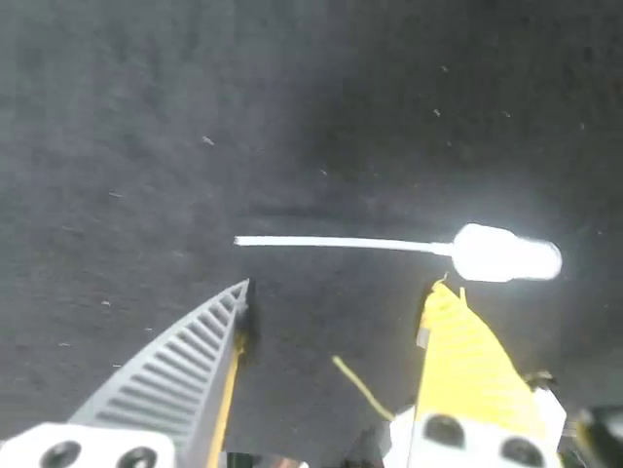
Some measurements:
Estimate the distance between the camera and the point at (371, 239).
Approximately 18.9 cm.
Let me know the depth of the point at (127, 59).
Approximately 14.3 cm.
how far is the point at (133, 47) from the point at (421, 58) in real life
Approximately 9.6 cm.
